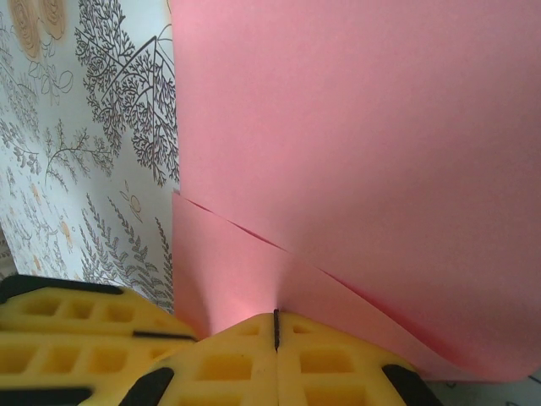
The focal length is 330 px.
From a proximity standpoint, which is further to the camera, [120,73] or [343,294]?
[120,73]

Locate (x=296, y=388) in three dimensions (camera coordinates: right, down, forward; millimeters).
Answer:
(4, 32, 56)

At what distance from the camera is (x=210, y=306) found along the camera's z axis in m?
0.115

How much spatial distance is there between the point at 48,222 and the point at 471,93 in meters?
0.294

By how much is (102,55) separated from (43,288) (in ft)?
0.281

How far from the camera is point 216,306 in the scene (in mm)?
112

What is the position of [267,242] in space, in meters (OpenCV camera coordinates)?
(-0.001, 0.010, 0.086)

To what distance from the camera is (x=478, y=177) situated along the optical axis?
50mm

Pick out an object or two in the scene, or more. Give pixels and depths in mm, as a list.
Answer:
- sheet (355,126): 61 mm

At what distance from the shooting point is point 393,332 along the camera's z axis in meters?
0.067

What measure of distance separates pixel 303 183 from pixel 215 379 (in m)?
0.046

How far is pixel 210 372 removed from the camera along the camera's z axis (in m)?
0.069

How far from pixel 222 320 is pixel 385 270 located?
0.067 m

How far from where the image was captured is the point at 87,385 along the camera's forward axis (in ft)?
0.275

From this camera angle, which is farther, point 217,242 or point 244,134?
point 217,242

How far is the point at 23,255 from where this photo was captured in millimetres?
403

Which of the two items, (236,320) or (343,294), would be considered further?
(236,320)

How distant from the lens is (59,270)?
0.281 metres
